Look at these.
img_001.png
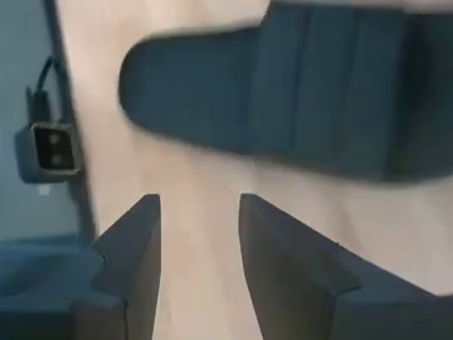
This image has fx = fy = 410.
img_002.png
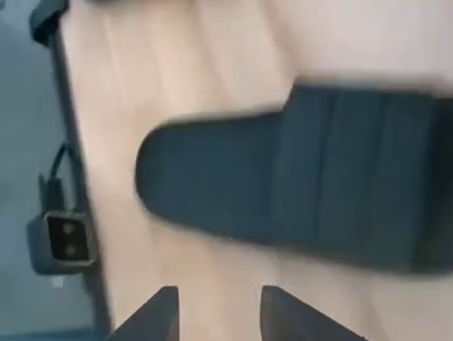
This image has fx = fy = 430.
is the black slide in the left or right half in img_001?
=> right
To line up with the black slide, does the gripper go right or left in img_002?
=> right
